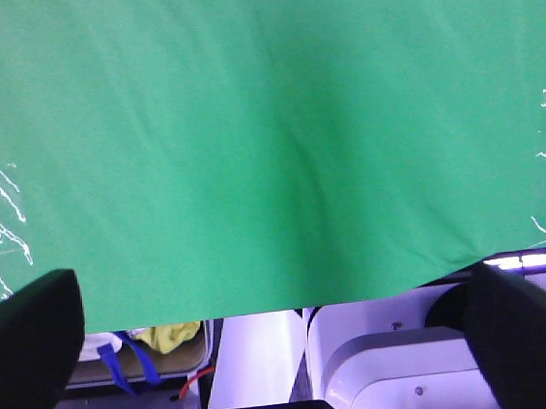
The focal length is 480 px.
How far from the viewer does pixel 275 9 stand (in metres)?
0.330

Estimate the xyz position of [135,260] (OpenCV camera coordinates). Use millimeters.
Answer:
(-99, 41, 349)

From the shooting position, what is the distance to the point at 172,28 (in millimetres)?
331

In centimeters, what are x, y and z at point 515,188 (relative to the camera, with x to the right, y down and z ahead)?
(17.5, -1.2, 34.7)

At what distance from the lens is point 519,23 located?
1.097ft

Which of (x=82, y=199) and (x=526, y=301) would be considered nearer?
(x=526, y=301)

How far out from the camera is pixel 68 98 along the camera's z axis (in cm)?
33.6

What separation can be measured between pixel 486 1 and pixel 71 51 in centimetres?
29.5

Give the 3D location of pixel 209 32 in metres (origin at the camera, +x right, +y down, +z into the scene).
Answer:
(-0.045, -0.122, 0.332)

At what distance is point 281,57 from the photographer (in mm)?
334

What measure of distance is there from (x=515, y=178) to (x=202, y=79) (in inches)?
9.32

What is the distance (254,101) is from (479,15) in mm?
171

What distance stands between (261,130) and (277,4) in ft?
0.294

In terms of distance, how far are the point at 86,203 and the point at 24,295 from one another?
0.257 meters

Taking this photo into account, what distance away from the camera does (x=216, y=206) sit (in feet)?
1.134

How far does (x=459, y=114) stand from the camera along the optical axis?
0.341 metres

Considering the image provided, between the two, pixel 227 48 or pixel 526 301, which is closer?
pixel 526 301

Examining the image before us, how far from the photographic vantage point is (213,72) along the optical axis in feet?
1.099

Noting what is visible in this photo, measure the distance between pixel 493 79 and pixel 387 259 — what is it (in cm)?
15.0

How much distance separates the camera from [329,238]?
349mm
